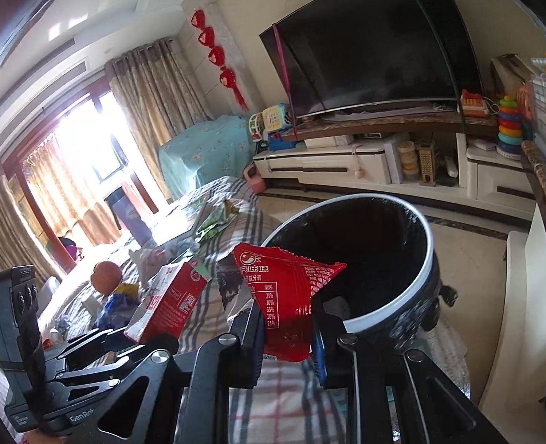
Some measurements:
what is distance of the spot at pixel (171, 227) to the camera
(in cm) Just the number.
=> 52.6
Which has more distance from the camera: the spot at pixel (145, 106) or the spot at pixel (112, 177)?
=> spot at pixel (112, 177)
Distance from the spot at pixel (290, 263) to the spot at pixel (112, 177) (cm)? Just the number.
=> 409.3
The spot at pixel (145, 106) to the spot at pixel (171, 227), how far (cm)? Just the number.
=> 235.0
Hey, which is nearer the camera, the spot at pixel (379, 355) or the spot at pixel (256, 234)?
=> spot at pixel (379, 355)
Measure the straight-line distance from the spot at pixel (256, 234) to the spot at pixel (407, 75). (in cm) Just the number.
=> 103.8
